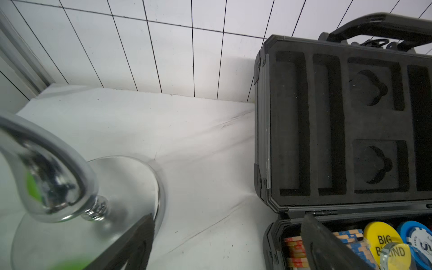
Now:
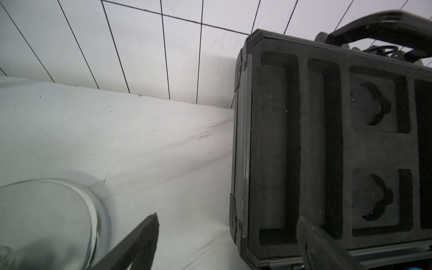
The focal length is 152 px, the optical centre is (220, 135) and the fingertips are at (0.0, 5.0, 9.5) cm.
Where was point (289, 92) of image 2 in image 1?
[298, 82]
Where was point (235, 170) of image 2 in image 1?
[257, 144]
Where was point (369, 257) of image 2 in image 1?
[370, 210]
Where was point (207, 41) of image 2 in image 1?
[228, 46]
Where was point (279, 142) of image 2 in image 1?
[291, 121]
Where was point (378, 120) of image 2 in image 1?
[376, 102]
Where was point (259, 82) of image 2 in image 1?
[275, 75]
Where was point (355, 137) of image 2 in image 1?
[354, 114]
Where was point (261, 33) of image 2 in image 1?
[275, 37]
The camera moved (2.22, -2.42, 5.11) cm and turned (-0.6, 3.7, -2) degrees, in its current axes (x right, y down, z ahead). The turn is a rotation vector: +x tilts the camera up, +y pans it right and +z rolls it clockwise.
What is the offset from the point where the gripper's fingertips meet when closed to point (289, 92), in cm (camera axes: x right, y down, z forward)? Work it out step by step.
In image 1: (298, 82)
Lens distortion: small
Corrected for the turn = (298, 82) rotated by (0.6, -3.7, 2) degrees = (288, 84)
Disparity in y = 84 - 92 = -8 px, too small to triangulate
Depth ≈ 17.7 cm
Right of the camera ≈ 8.0 cm
Down from the camera ≈ -4.6 cm
From the fingertips = (right, down, depth) - fingertips = (8.0, -4.6, 17.7) - (0.0, 5.0, 9.5) = (8.0, -9.6, 8.2) cm
Between the fingers? no
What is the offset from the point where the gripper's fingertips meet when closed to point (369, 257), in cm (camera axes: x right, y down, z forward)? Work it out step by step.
In image 1: (370, 210)
Lens distortion: small
Corrected for the turn = (370, 210) rotated by (0.6, -3.7, 2) degrees = (349, 208)
Disparity in y = 208 - 257 = -49 px
Pixels from centre = 208 - 135 = 73 px
Depth = (focal length · move down - pixels from centre · move ahead) / disparity = (152 · (-2.42) - 73 · 5.11) / (-49) = (-367.84 - 373.03) / (-49) = -740.87 / (-49) = 15.1 cm
Right of the camera ≈ 15.0 cm
Down from the camera ≈ 11.5 cm
From the fingertips = (right, down, depth) - fingertips = (15.0, 11.5, 15.1) - (0.0, 5.0, 9.5) = (15.0, 6.5, 5.6) cm
Between the fingers? no
